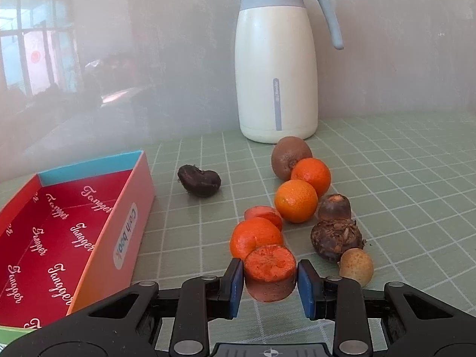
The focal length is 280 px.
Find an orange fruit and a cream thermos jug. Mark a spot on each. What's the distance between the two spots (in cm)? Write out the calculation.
Orange fruit: pixel (295, 200), depth ~ 23.7 cm
Cream thermos jug: pixel (276, 69), depth ~ 35.9 cm
Difference in the image plane ~ 17.9 cm
Depth difference = 35.9 - 23.7 = 12.2 cm
Straight-line distance = sqrt(difference in the image plane**2 + depth difference**2) = sqrt(17.9**2 + 12.2**2) = 21.7 cm
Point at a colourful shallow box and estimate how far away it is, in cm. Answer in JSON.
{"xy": [60, 248], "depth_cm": 23.0}
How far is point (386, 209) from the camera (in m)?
0.264
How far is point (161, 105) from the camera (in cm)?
46.8
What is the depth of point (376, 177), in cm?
31.6
